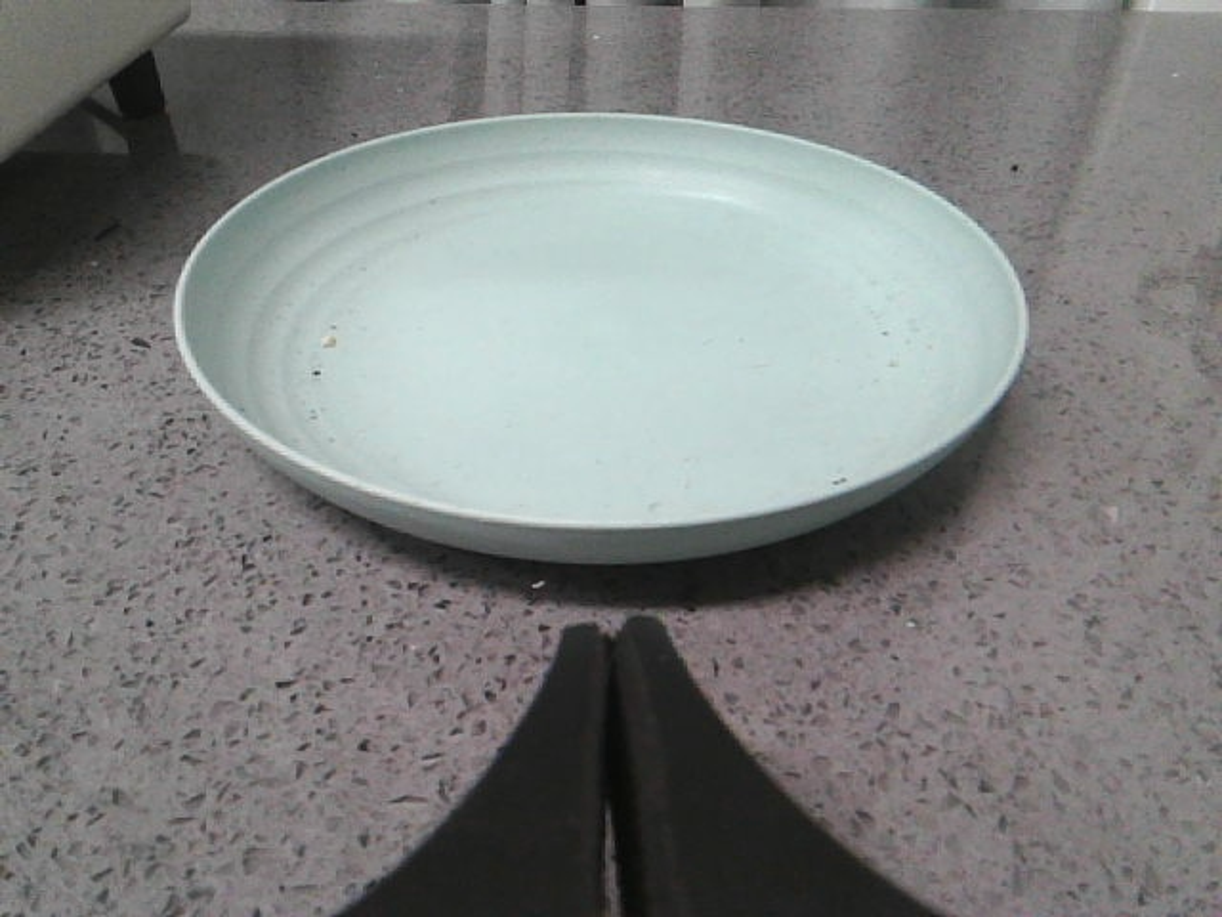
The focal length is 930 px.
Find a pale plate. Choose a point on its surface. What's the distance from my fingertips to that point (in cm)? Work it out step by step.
Where the fingertips would meet: at (624, 692), depth: about 11.7 cm
Pale plate: at (600, 339), depth: about 24.9 cm
Ahead = object depth - fingertip depth = 24.9 - 11.7 = 13.2 cm
Right of the fingertips: about -0.6 cm
Down from the fingertips: about -5.8 cm
Distance = sqrt(ahead^2 + right^2 + down^2) = sqrt(13.2^2 + (-0.6)^2 + (-5.8)^2) = 14.4 cm
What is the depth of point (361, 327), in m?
0.251
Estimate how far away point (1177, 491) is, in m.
0.208
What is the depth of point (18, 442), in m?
0.215
